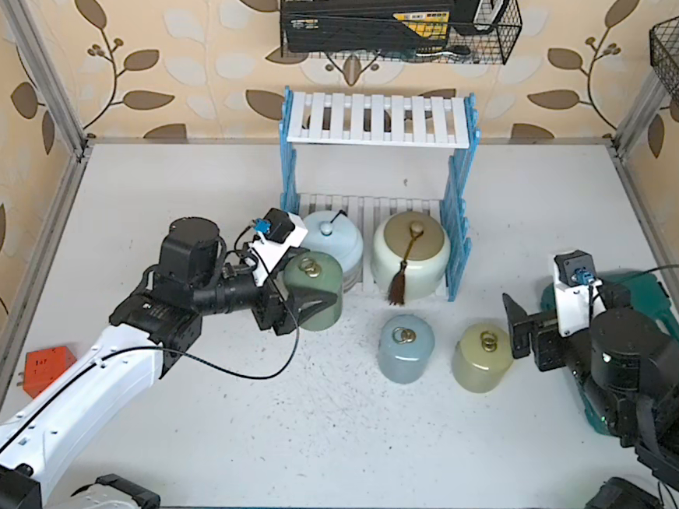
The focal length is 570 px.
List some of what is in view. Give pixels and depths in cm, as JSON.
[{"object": "blue tea canister", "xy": [406, 342], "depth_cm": 84.5}, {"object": "cream jar with tassel", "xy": [411, 250], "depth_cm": 90.7}, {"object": "black yellow tool box", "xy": [350, 22], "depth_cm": 84.3}]
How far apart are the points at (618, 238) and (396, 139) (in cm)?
52.2
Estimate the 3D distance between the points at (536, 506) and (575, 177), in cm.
64.8
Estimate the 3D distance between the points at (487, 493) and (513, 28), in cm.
66.9
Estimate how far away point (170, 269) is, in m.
0.630
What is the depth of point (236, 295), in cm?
68.8
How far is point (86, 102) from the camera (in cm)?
119.9
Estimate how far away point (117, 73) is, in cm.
113.5
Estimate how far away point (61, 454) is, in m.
0.462
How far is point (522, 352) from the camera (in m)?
0.673
